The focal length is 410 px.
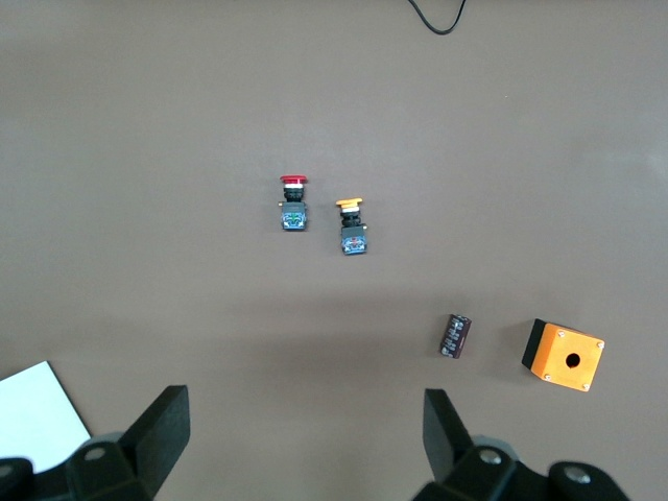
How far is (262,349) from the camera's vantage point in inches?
24.77

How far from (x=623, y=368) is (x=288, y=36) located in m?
0.730

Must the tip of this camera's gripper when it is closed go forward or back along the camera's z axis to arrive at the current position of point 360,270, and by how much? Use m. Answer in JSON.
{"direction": "forward", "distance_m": 0.456}

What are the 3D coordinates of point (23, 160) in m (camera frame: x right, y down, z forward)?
(-0.470, -0.138, 0.600)

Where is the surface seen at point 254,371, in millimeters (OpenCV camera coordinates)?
(-129, 187, 632)

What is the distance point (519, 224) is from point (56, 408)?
75.3 centimetres

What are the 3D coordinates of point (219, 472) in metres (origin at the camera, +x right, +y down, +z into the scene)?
(-0.189, 0.356, 0.647)

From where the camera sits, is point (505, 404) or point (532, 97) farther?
point (505, 404)

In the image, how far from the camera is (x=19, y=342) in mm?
625

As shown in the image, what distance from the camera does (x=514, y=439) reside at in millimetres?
646

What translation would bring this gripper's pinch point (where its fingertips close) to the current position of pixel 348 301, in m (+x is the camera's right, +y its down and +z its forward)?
(0.028, 0.016, 0.460)

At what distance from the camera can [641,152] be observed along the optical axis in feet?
1.989

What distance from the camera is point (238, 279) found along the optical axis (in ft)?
2.032

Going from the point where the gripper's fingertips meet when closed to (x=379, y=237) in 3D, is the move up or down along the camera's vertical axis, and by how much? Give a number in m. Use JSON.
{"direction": "up", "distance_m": 0.082}

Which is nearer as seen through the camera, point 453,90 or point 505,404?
point 453,90

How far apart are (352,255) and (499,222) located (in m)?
0.230

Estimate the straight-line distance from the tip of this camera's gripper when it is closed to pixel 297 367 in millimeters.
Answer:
487

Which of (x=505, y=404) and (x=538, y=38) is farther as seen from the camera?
(x=505, y=404)

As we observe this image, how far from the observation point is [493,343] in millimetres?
631

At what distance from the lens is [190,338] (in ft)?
2.056

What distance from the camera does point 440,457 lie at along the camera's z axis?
0.409 ft

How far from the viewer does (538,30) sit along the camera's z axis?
0.589 m

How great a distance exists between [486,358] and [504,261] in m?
0.155

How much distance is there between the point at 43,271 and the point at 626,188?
35.57 inches

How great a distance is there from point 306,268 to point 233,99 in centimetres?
27.3
